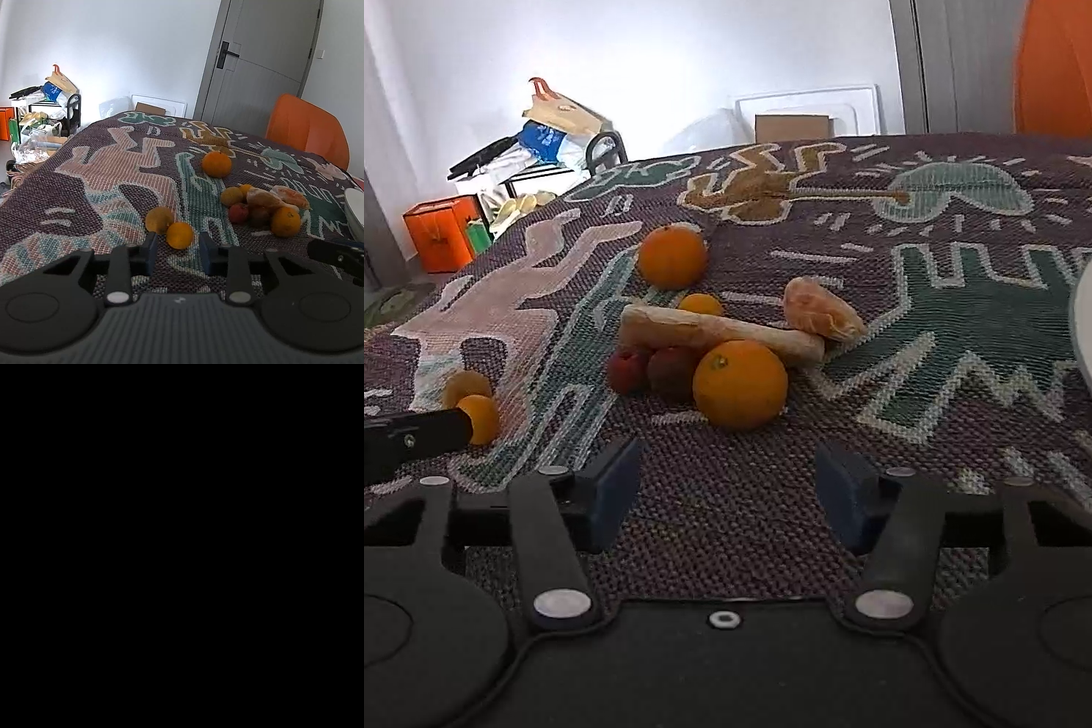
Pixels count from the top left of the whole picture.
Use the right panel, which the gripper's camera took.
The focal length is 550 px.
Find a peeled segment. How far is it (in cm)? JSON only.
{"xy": [821, 312], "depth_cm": 23.3}
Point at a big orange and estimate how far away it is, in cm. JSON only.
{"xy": [742, 384], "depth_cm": 21.2}
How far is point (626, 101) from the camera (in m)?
1.824
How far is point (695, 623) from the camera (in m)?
0.055
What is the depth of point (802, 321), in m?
0.236
